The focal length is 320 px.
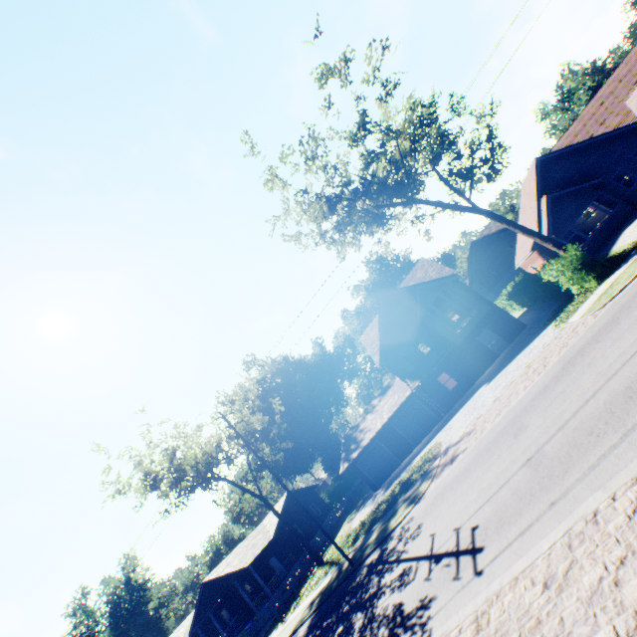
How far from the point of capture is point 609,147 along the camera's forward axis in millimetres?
24094

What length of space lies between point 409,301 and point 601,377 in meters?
20.3

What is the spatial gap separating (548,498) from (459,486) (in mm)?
6012

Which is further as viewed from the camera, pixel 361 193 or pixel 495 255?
pixel 495 255

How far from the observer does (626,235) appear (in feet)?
63.9

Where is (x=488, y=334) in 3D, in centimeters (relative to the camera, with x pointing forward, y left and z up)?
(2703, -1440, -139)

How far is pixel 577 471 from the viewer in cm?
735

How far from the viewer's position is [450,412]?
1063 inches

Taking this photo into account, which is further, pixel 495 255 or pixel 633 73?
pixel 495 255

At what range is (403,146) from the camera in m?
20.4

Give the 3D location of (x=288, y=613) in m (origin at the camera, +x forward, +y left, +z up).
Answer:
(23.47, 2.24, -21.75)

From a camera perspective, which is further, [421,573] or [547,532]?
[421,573]

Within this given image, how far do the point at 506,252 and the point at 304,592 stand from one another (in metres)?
54.4

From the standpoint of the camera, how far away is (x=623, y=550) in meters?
4.95

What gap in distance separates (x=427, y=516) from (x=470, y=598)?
22.1 feet

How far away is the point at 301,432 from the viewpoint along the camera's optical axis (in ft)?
177

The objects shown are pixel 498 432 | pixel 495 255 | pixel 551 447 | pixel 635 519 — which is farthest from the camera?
pixel 495 255

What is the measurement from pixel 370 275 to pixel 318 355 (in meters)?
25.1

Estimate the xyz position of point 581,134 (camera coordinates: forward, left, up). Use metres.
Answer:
(27.50, -22.73, 15.86)

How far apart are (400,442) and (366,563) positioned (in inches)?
563

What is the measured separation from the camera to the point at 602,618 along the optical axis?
4516mm

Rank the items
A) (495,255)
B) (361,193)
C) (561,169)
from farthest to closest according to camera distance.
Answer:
(495,255) > (561,169) > (361,193)

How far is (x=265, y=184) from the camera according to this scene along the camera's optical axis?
19891 mm
